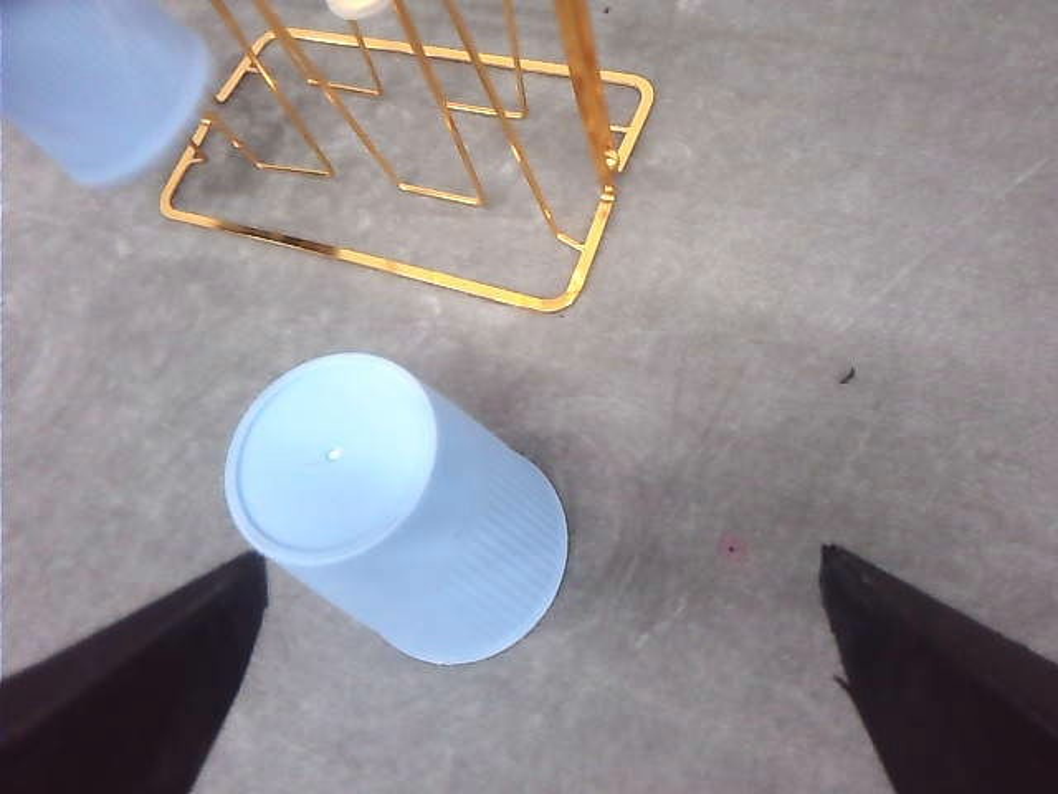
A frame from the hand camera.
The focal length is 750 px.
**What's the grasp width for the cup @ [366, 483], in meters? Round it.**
approx. 0.06 m

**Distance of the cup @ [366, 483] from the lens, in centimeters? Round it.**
approx. 18 cm

